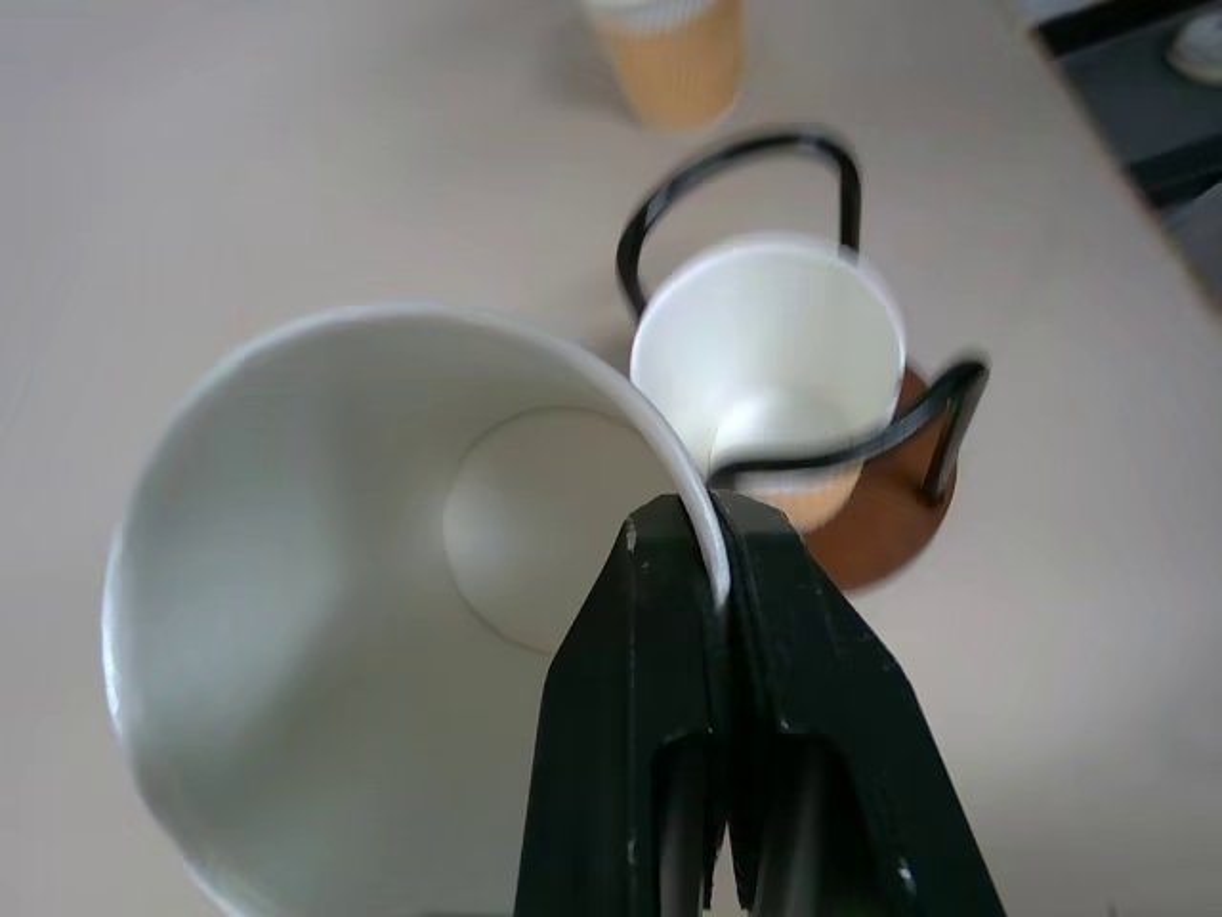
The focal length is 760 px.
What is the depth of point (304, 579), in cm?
11.8
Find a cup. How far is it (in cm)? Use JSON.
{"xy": [277, 660], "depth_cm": 10.8}
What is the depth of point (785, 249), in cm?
21.7
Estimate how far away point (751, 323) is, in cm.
24.2
